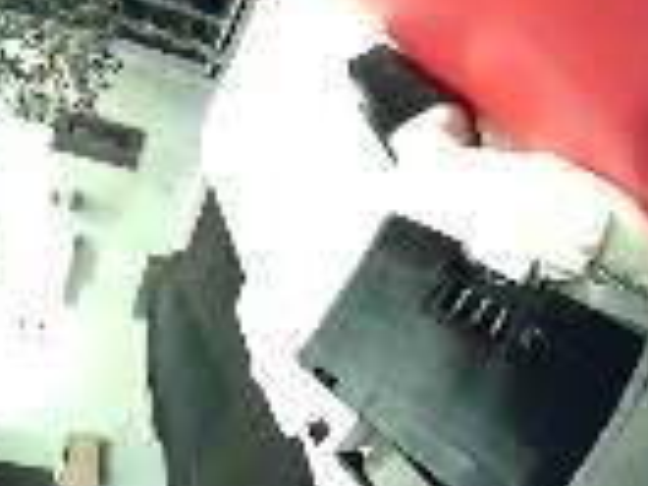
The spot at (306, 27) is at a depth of 0.59 m.
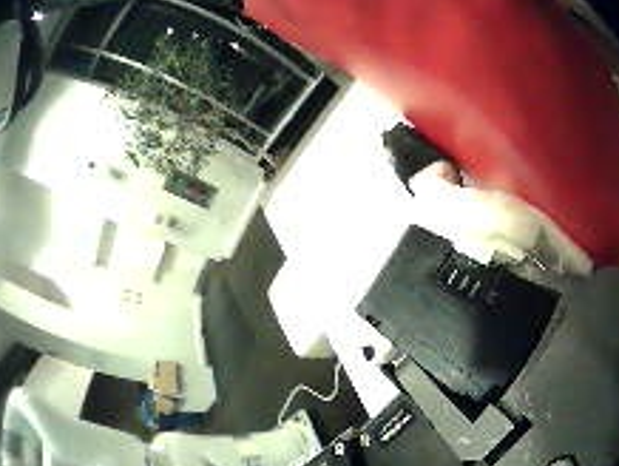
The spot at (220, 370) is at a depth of 2.19 m.
